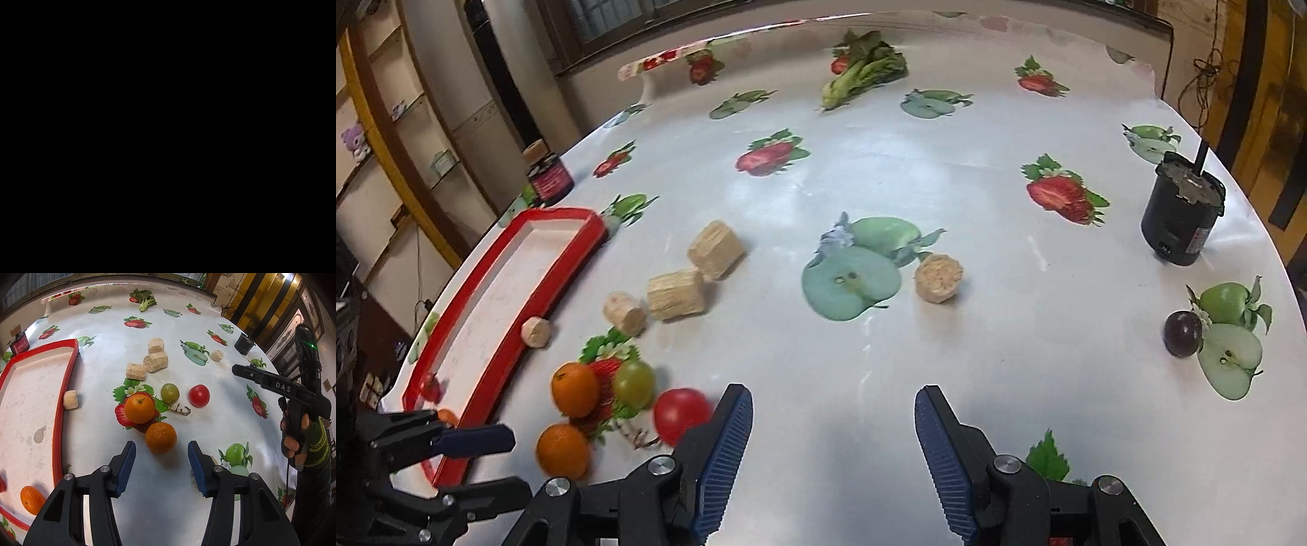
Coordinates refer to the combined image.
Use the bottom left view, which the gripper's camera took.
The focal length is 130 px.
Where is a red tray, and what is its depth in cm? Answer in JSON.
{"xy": [57, 420], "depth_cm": 10.9}
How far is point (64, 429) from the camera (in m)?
0.129
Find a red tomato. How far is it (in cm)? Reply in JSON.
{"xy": [199, 396], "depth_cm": 17.5}
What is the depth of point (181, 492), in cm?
12.9
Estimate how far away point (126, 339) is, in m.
0.236
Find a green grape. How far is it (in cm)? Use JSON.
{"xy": [169, 393], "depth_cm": 16.9}
